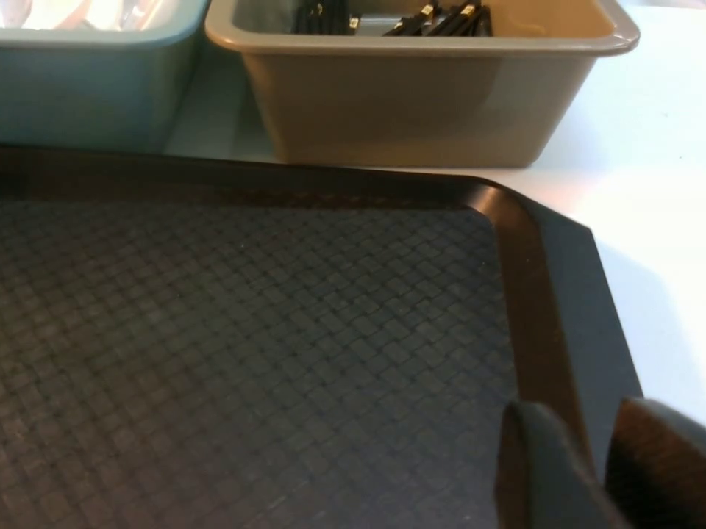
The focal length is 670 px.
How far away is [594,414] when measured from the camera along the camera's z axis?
27.8cm

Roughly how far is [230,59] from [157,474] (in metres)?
0.378

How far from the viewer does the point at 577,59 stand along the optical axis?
1.197ft

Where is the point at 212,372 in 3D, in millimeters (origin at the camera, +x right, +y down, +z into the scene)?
(-63, 48, 295)

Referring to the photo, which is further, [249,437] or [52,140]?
[52,140]

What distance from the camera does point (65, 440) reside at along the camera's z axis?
264mm

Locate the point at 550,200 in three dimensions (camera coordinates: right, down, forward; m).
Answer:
(0.123, -0.040, 0.420)

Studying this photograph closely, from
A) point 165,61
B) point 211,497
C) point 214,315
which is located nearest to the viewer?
point 211,497

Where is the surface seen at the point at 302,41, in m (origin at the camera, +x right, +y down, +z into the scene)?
(-0.027, -0.117, 0.354)

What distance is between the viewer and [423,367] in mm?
306

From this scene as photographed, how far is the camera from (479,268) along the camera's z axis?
36.3 centimetres

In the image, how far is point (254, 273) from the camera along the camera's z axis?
346 mm

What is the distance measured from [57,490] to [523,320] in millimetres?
218

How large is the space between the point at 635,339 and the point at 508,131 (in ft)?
0.488

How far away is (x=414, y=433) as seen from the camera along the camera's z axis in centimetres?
27.9

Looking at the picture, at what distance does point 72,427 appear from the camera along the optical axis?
0.269m

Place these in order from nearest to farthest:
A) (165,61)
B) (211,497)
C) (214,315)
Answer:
1. (211,497)
2. (214,315)
3. (165,61)

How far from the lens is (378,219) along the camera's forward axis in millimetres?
389

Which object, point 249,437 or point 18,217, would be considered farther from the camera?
point 18,217

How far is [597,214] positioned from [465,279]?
0.113 meters

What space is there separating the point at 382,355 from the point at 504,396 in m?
0.057

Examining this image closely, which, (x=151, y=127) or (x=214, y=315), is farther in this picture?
(x=151, y=127)

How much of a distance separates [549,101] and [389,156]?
0.100 metres
